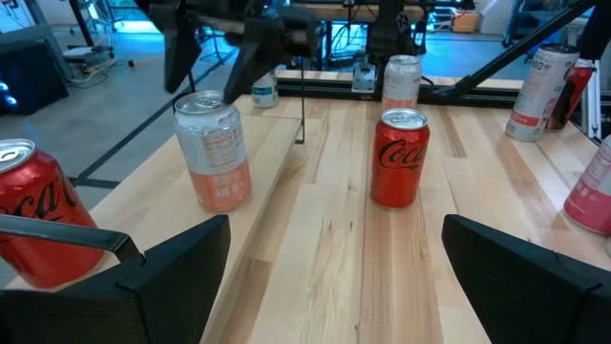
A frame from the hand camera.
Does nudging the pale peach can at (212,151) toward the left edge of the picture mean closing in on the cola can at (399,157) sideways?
No.
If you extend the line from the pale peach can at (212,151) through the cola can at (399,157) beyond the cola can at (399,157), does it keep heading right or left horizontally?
Right.
